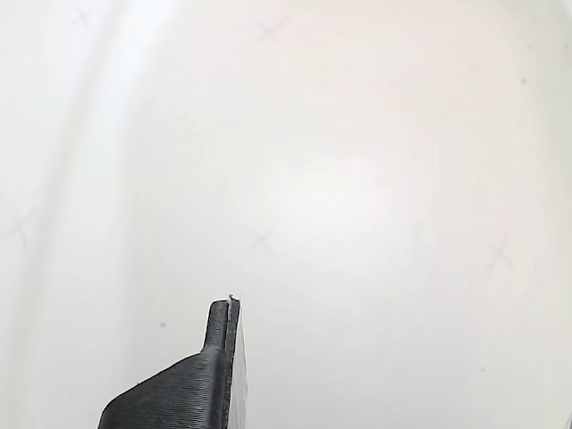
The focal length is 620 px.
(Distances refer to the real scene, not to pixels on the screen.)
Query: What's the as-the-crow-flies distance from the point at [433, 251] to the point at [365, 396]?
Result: approx. 72 mm
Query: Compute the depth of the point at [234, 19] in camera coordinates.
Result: approx. 304 mm
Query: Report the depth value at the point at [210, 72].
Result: approx. 288 mm
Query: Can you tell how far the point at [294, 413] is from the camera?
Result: approx. 230 mm
